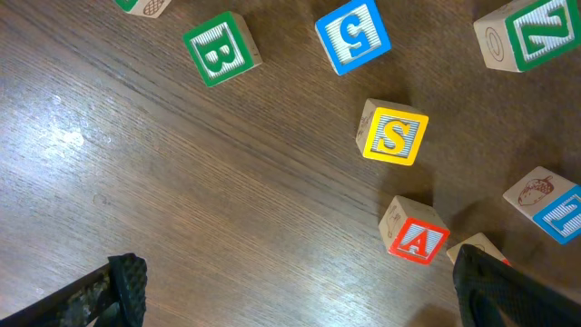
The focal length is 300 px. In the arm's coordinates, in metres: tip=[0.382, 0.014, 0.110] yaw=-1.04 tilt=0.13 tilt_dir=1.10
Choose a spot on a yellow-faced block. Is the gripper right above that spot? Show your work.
Yellow-faced block: at (394, 123)
Going straight down, the gripper lands at: (302, 155)
Gap right in the picture ≈ 0.051 m
Gap up in the picture ≈ 0.030 m
Picture right, in the arm's axes = (cos(yaw), sin(yaw)) = (cos(-1.04), sin(-1.04)) = (0.506, -0.862)
Picture up, in the arm's axes = (-sin(yaw), cos(yaw)) = (0.862, 0.506)
Move = gap right * picture right + gap up * picture up = 0.051 * (0.506, -0.862) + 0.030 * (0.862, 0.506) = (0.052, -0.029) m
Target = tip + move = (0.382, 0.014) + (0.052, -0.029) = (0.434, -0.015) m
Length of the move = sqrt(0.052^2 + (-0.029)^2) = 0.060 m
Lined up (within 0.02 m)? 0.060 >= 0.02, so no
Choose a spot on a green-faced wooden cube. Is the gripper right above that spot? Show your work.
Green-faced wooden cube: at (529, 31)
Going straight down, the gripper lands at: (302, 155)
Gap right in the picture ≈ 0.109 m
Gap up in the picture ≈ 0.077 m
Picture right, in the arm's axes = (cos(yaw), sin(yaw)) = (cos(-1.04), sin(-1.04)) = (0.506, -0.862)
Picture up, in the arm's axes = (-sin(yaw), cos(yaw)) = (0.862, 0.506)
Move = gap right * picture right + gap up * picture up = 0.109 * (0.506, -0.862) + 0.077 * (0.862, 0.506) = (0.122, -0.055) m
Target = tip + move = (0.382, 0.014) + (0.122, -0.055) = (0.504, -0.041) m
Length of the move = sqrt(0.122^2 + (-0.055)^2) = 0.134 m
Lined up (within 0.02 m)? 0.134 >= 0.02, so no
